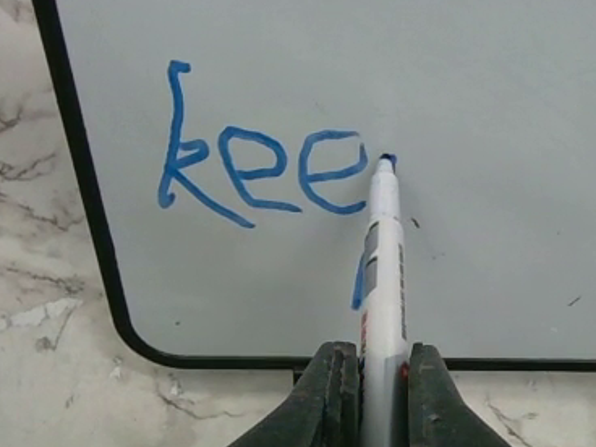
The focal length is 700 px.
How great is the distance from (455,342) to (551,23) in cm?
11.3

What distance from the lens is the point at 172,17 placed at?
19.1cm

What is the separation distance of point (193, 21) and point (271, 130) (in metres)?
0.035

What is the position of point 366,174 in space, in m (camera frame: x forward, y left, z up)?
(0.210, -0.021, 0.015)

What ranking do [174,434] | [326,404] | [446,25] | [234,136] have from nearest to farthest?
[326,404], [446,25], [234,136], [174,434]

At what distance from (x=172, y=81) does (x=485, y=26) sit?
0.279 feet

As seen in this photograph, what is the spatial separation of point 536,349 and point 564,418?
40mm

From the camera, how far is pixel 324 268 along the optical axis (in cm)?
22.9

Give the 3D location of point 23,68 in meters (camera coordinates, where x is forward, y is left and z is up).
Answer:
(0.333, 0.117, 0.066)

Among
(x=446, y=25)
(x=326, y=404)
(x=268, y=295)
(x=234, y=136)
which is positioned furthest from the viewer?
(x=268, y=295)

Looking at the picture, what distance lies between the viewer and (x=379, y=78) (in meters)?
0.193

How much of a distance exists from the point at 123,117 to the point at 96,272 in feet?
0.336

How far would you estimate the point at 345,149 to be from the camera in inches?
8.11

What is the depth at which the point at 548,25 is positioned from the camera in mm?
180

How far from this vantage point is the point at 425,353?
0.133m

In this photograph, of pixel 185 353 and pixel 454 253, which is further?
pixel 185 353

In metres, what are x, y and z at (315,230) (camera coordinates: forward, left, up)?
(0.222, -0.006, -0.002)

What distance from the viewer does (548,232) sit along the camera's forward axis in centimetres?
21.3

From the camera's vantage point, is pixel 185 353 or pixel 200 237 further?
pixel 185 353

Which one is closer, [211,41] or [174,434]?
[211,41]

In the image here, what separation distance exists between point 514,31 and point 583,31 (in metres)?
0.018

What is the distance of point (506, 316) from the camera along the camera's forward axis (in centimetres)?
23.1

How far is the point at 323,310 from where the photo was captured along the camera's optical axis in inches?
9.37
